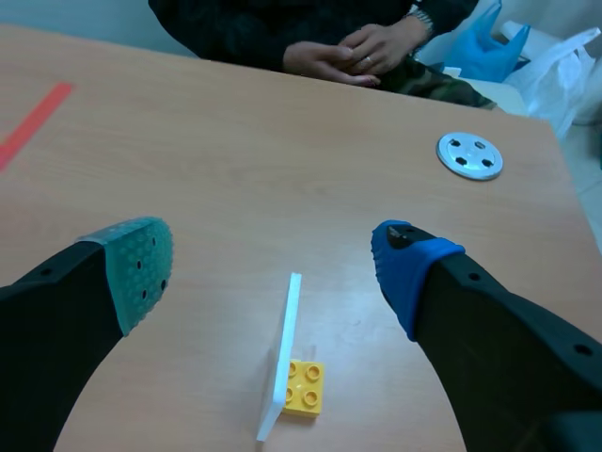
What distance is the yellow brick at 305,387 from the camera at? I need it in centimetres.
24.8
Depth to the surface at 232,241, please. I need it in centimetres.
33.7
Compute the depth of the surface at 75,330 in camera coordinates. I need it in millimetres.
87
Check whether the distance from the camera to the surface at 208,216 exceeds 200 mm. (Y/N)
Y
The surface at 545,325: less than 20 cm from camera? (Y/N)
Y
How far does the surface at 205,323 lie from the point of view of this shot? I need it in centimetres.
29.0
